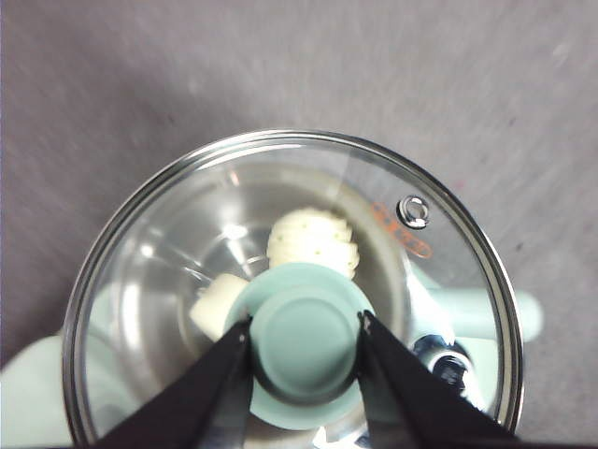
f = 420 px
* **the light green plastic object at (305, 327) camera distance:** 105 mm
